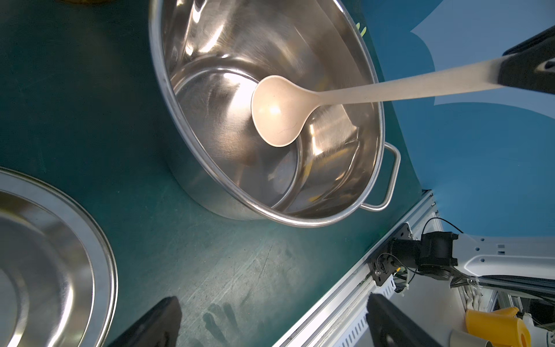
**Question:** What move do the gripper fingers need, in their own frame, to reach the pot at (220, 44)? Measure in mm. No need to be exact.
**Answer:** Left: 76 millimetres; up: 129 millimetres; forward: 268 millimetres

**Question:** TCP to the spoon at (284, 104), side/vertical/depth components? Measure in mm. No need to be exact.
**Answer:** Right: 14 millimetres; up: 58 millimetres; forward: 223 millimetres

